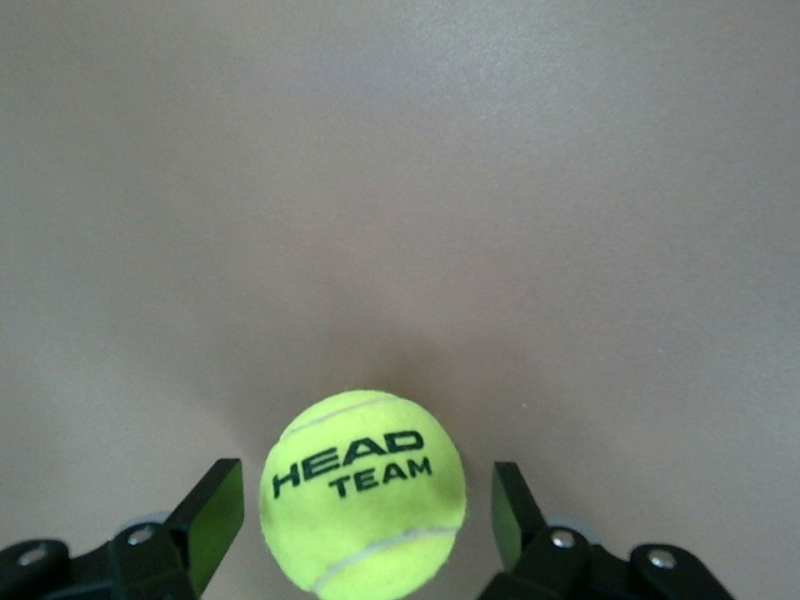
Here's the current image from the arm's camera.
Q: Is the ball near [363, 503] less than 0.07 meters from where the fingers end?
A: yes
